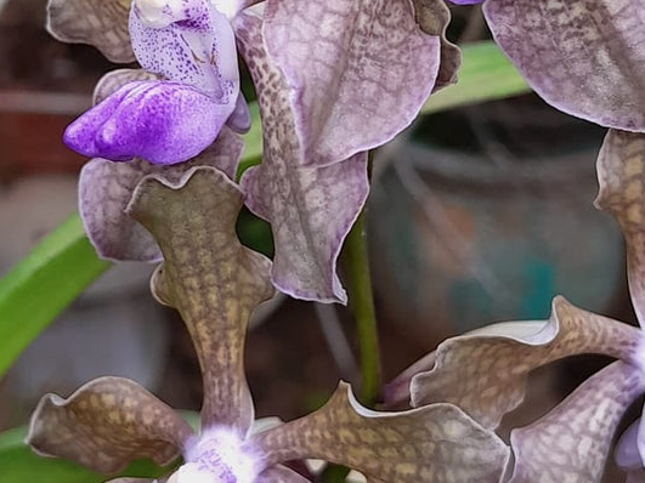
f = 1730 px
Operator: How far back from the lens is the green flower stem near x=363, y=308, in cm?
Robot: 15.0
